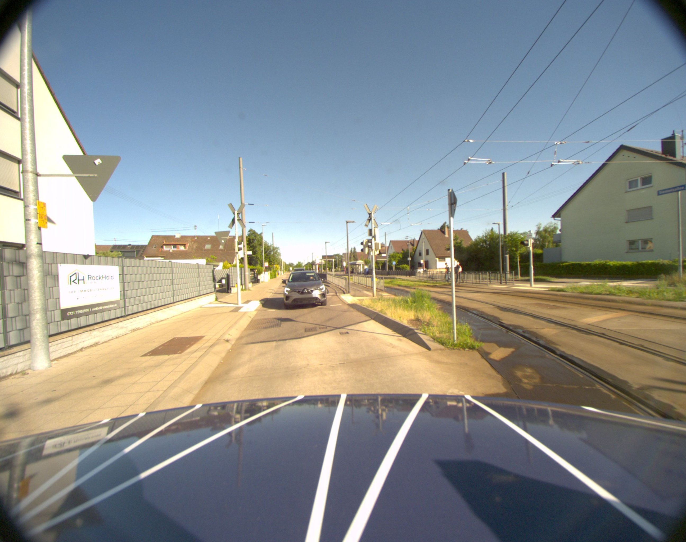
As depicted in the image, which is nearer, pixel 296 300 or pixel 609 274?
pixel 296 300

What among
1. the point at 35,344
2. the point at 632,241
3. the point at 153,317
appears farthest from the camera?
the point at 632,241

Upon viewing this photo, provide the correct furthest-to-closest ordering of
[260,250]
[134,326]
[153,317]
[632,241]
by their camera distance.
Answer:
[260,250] > [632,241] > [153,317] > [134,326]

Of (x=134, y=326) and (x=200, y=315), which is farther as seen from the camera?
(x=200, y=315)

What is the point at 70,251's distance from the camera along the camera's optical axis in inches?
405

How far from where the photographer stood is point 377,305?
30.4 ft

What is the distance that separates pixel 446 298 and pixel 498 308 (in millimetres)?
3053

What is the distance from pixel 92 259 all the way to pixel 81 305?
9844 millimetres

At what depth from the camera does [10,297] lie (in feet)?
11.6

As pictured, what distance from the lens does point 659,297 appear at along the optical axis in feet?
29.2

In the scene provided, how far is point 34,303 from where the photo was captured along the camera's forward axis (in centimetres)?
361

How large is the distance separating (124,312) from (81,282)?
1457mm

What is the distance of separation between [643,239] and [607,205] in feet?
13.9

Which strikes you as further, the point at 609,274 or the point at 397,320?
the point at 609,274

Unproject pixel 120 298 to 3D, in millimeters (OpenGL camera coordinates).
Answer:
(-5392, -606, -5801)

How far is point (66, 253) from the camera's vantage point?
10.1m

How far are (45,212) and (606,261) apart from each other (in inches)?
1351

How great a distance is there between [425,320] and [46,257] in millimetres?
14029

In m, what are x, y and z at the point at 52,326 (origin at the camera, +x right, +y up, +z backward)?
(-5.02, -0.91, -4.14)

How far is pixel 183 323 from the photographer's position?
7.69 m

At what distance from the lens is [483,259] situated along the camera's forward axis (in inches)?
1240

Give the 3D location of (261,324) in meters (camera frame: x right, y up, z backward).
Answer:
(-2.75, -1.69, -8.00)

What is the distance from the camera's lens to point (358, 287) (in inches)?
785
